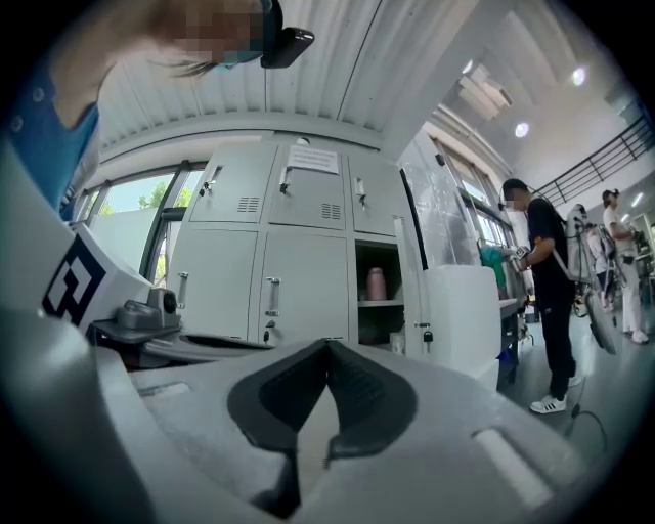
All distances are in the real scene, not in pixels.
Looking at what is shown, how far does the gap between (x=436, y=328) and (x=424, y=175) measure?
871mm

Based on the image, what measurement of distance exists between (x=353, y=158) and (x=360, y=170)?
8.6 cm

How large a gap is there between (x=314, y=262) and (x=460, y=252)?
0.799m

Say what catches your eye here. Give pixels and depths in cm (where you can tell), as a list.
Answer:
- pale grey metal locker door (411,297): 33.9 cm
- pink bottle (375,284): 59.8 cm
- black shirt (542,276)
- small key (427,336): 31.0 cm
- white paper notice (312,160): 59.5 cm

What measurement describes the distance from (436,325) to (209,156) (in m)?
2.346

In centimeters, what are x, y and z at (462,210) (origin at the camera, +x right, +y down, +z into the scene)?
(167.1, -64.6, 154.0)

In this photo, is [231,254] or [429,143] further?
[429,143]

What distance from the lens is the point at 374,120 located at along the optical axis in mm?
1272

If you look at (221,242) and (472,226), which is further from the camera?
(472,226)

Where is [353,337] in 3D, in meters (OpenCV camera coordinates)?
(0.074, 0.230, 0.440)

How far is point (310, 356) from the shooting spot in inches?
3.34

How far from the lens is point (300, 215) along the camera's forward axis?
51.1cm

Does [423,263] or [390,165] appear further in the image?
[390,165]

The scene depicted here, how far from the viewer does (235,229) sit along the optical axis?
1.474 ft

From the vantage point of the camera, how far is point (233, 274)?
411 mm

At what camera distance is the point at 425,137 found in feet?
6.400

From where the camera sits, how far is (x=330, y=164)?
610mm

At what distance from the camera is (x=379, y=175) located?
0.666 metres
